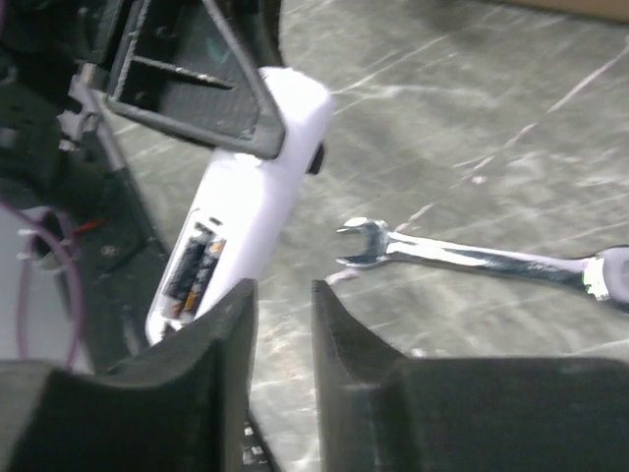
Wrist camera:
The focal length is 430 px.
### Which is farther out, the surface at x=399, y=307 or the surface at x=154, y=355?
surface at x=399, y=307

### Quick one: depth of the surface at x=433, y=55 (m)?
0.394

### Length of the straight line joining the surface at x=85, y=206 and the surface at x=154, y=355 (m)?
0.420

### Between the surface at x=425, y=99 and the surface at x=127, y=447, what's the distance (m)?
0.380

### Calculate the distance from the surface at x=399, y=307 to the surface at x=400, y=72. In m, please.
0.220

